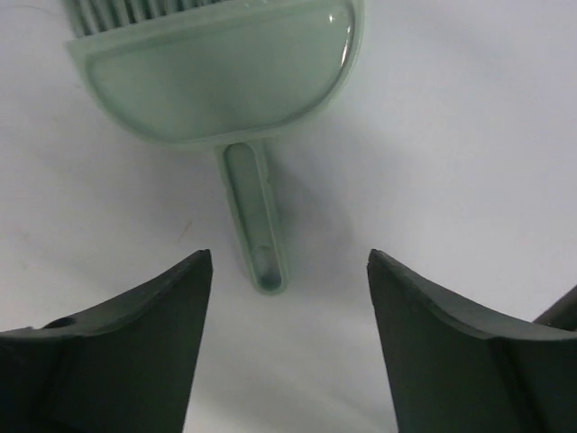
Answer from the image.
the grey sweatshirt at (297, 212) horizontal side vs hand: Not visible
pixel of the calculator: Not in frame
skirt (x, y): Not in view
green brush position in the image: (217, 71)
